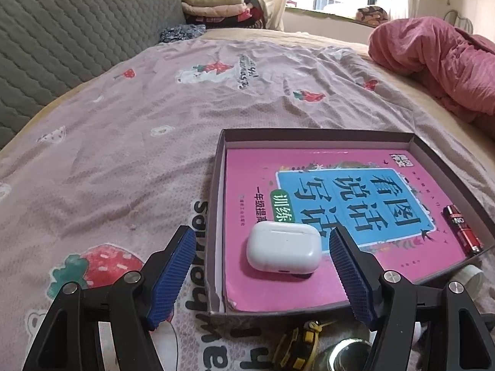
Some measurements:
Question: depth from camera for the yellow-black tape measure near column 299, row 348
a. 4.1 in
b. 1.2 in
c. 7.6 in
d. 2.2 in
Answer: a. 4.1 in

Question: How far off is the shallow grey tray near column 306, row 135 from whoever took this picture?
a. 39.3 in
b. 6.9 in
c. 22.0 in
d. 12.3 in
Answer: d. 12.3 in

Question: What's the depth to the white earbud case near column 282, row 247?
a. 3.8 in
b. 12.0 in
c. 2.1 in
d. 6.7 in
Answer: d. 6.7 in

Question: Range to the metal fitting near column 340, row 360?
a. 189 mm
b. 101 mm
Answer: b. 101 mm

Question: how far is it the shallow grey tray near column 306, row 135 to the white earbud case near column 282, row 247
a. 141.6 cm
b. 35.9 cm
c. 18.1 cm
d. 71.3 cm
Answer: c. 18.1 cm

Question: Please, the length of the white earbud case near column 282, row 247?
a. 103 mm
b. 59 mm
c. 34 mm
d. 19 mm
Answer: b. 59 mm

